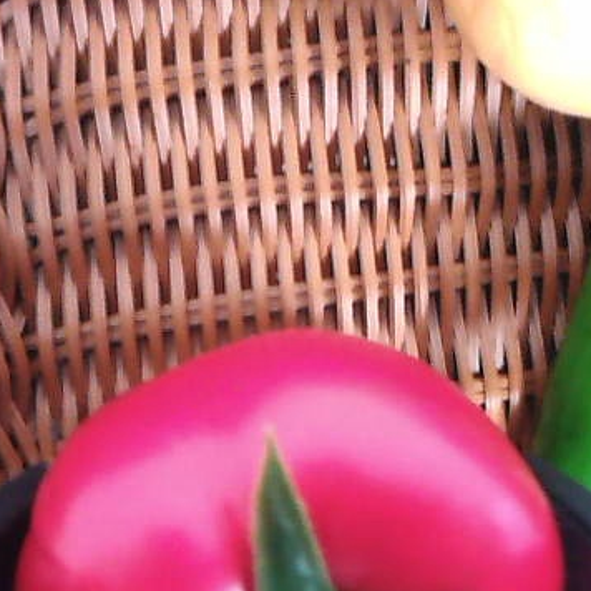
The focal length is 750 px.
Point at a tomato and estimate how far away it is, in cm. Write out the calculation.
Pixel: (422, 498)
Opposite edges: (25, 542), (514, 448)
Span in the image = √((514 - 25)² + (542 - 448)²) = 498 px
Physical span ≈ 6.0 cm
Depth = focal length × physical span / span in the image = 750 × 6.0 / 498 = 9.0 cm
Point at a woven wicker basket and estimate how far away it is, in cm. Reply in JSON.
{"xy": [72, 145], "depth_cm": 15.0}
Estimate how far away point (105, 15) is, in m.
0.145
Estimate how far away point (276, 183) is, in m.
0.154
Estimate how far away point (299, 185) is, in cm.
15.4
